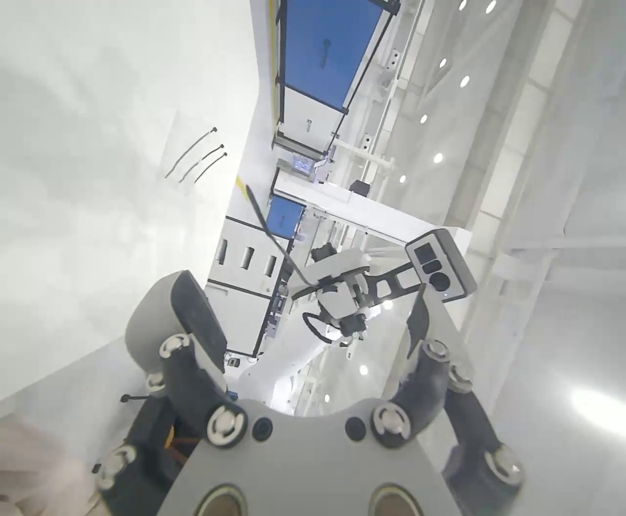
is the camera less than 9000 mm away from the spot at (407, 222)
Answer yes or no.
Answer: yes
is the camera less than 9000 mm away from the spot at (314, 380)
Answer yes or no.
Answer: yes
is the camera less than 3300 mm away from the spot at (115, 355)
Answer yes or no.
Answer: yes
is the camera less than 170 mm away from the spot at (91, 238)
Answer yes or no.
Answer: no
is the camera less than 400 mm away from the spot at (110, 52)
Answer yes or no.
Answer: yes
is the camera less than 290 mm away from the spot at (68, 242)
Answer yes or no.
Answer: yes
